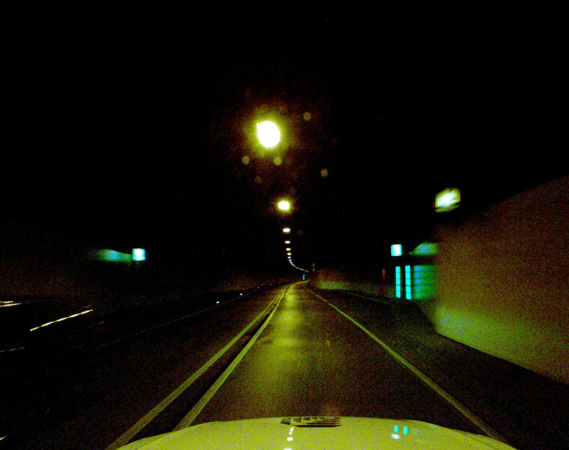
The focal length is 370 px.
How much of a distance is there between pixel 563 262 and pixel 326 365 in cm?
381

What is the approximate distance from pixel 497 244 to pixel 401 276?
14791 mm

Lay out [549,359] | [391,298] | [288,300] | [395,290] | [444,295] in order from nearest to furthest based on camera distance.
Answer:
[549,359]
[444,295]
[391,298]
[395,290]
[288,300]

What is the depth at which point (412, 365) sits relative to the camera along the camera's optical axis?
5.84m

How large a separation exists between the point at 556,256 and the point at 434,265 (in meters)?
4.99

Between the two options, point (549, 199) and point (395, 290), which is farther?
point (395, 290)

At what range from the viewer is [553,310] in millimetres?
4487

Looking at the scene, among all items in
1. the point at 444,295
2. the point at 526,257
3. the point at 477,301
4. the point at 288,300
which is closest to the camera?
the point at 526,257

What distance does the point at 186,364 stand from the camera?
6.50 m

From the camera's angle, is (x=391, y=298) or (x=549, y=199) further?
(x=391, y=298)

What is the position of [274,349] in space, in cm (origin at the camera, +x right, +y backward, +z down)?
(-19, -769, 266)

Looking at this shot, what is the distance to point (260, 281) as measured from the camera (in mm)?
66192

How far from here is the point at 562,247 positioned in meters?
4.41

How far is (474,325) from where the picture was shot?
6689mm

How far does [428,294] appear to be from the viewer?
11249mm

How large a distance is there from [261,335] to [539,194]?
708cm

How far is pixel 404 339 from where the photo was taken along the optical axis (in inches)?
306

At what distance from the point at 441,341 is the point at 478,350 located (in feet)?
3.78

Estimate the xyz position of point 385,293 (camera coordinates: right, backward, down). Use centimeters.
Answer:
(674, -2353, 452)

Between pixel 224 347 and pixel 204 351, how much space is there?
520 millimetres

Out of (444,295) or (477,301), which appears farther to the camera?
(444,295)

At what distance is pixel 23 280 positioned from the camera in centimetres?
860

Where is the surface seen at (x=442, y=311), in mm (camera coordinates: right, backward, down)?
(3729, -8195, 1998)
